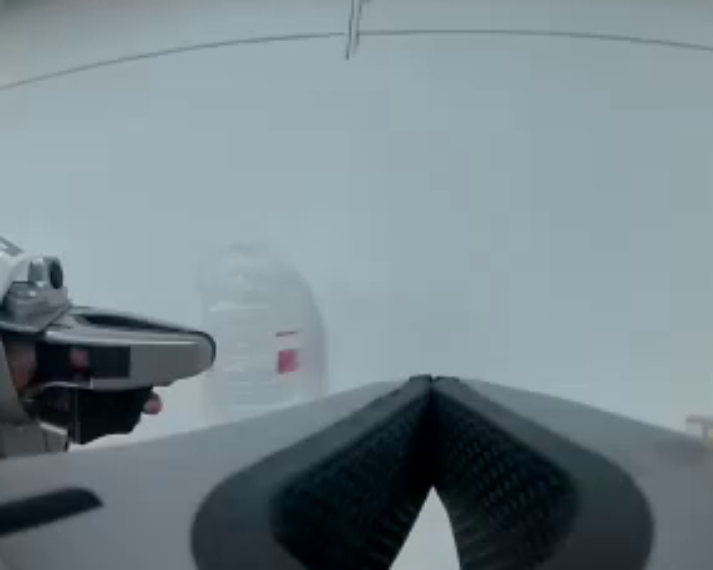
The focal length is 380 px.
how much behind the point at (603, 254) is the point at (277, 146)
Roughly is fine. approx. 9 inches
Not the pixel distance, the real one: how far is the point at (706, 1) from the point at (104, 46)? Roughly is fine. approx. 112 inches
I need the actual distance from the point at (124, 23) to the point at (277, 146), not the on-screen one. Roughly is fine. approx. 45 inches
